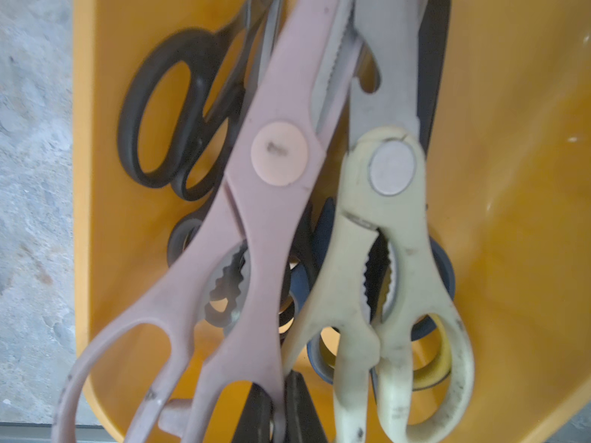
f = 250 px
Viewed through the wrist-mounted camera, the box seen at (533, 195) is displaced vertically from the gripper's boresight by 5.3 centimetres up.
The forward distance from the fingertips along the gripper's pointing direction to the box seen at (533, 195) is 4.0 centimetres.
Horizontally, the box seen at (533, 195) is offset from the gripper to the right.
